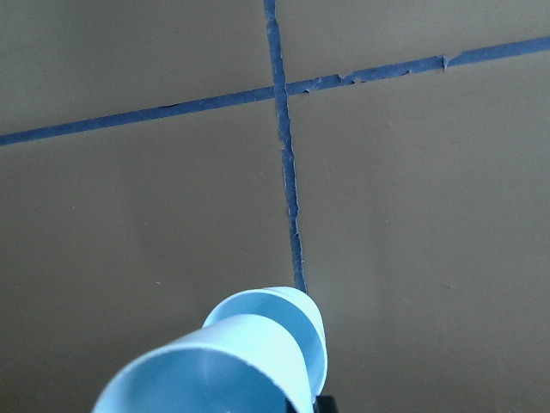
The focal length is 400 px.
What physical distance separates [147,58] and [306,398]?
0.30m

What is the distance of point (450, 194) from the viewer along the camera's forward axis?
0.29 meters

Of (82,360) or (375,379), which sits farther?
(82,360)

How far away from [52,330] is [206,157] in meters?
0.21

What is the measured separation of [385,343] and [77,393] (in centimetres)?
26.7

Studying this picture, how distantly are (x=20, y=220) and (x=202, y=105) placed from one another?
0.664ft

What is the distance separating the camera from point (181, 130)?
0.34 m

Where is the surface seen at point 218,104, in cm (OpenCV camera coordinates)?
(-4.8, -8.4, 33.1)

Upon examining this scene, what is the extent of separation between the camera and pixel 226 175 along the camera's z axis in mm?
327

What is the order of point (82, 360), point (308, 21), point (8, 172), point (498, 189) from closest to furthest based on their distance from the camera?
point (498, 189)
point (308, 21)
point (82, 360)
point (8, 172)

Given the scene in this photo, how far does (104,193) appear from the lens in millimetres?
349

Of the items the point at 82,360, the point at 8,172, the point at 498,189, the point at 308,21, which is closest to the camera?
the point at 498,189

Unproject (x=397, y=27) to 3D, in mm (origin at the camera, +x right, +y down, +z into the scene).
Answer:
(93, -136, 304)

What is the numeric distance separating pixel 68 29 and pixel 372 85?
0.28 metres

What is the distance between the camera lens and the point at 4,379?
0.36 metres

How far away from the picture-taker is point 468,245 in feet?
0.95

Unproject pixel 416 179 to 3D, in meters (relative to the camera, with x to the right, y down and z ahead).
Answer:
(0.105, -0.019, 0.297)

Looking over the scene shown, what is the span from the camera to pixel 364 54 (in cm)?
30.8

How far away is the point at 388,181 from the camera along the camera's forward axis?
30.1cm

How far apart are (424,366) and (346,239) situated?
0.11 metres

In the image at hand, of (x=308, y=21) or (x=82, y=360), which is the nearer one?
(x=308, y=21)

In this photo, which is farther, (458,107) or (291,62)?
(291,62)

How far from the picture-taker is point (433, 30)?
29.9cm
